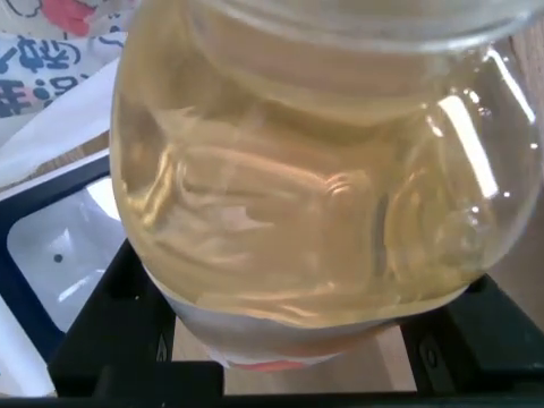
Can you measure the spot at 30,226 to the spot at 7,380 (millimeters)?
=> 75 mm
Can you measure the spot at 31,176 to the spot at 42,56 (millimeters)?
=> 105 mm
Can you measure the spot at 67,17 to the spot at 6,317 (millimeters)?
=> 211 mm
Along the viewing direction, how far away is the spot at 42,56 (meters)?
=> 0.24 m
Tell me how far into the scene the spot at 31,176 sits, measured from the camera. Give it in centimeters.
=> 18 cm
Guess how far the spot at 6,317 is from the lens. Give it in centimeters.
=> 17 cm
